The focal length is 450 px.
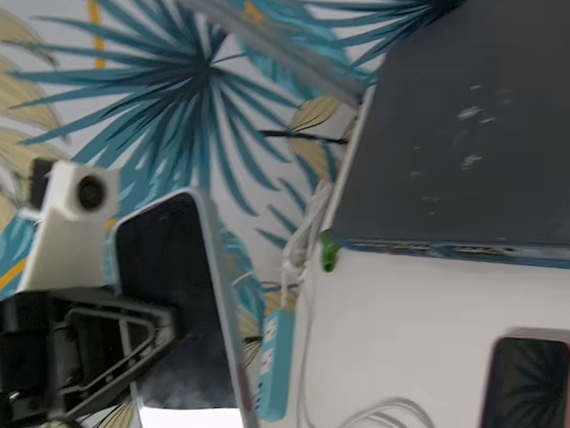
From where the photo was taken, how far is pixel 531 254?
0.335 m

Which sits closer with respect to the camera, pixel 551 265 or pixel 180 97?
pixel 551 265

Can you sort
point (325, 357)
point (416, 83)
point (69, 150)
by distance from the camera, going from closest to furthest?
point (416, 83)
point (325, 357)
point (69, 150)

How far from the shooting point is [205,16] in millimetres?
779

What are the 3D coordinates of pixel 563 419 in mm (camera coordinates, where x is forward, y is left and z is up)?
(285, -193, -132)

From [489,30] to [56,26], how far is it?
0.597 meters

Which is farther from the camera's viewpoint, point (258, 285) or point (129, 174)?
point (258, 285)

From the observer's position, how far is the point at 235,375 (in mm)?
259

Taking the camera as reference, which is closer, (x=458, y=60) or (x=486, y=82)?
(x=486, y=82)

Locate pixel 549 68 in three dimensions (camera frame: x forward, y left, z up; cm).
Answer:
(36.9, -22.5, 11.4)

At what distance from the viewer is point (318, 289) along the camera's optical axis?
0.692m

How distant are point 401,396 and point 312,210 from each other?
1.353ft

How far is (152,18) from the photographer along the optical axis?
0.751 meters

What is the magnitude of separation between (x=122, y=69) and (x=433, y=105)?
19.05 inches

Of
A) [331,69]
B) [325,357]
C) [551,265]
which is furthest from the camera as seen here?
[331,69]

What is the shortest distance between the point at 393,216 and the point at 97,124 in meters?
0.477

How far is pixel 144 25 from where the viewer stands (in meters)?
0.746

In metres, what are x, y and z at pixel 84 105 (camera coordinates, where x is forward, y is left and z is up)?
(0.712, 0.296, 0.149)

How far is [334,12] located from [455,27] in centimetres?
22.6

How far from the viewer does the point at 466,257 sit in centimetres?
42.7

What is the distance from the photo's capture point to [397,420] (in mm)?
442

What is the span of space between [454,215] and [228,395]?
0.867ft

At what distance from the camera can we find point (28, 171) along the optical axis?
682 mm
